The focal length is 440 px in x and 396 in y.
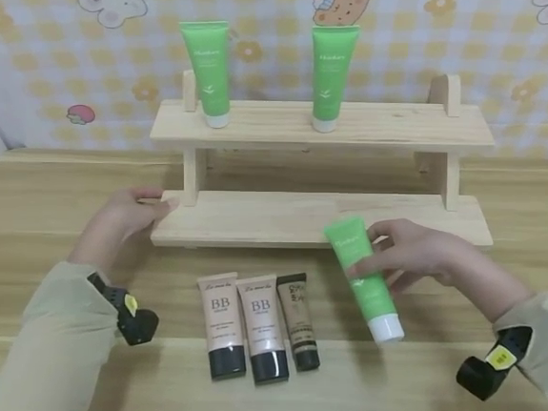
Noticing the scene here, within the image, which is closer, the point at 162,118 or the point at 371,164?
the point at 162,118

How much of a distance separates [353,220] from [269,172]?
20.0cm

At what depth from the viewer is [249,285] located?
0.514 meters

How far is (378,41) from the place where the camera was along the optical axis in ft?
1.704

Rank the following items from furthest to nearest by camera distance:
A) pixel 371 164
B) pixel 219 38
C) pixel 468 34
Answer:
pixel 371 164
pixel 468 34
pixel 219 38

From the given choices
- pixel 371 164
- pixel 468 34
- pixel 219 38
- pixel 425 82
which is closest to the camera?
pixel 219 38

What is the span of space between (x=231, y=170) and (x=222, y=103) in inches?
6.69

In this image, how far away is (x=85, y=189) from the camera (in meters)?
0.608

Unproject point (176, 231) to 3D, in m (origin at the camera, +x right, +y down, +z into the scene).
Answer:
(-0.111, 0.031, 0.521)

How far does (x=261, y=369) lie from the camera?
0.474m

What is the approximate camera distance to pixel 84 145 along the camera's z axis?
2.192 feet

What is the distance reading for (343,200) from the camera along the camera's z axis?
0.548 m

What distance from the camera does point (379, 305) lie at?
0.414 m

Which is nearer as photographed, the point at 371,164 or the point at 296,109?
the point at 296,109

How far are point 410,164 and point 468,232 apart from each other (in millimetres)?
176

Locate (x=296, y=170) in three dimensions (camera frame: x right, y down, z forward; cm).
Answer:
(3.3, -5.6, 63.1)

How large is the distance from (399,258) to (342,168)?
0.264 meters

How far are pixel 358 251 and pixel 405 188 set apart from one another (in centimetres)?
19.3

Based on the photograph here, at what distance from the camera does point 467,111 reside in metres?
0.515

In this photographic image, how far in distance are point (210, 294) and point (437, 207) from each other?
0.952 ft

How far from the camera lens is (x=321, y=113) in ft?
1.557

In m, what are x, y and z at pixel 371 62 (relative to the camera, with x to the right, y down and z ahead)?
(0.125, -0.201, 0.543)

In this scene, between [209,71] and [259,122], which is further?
[259,122]
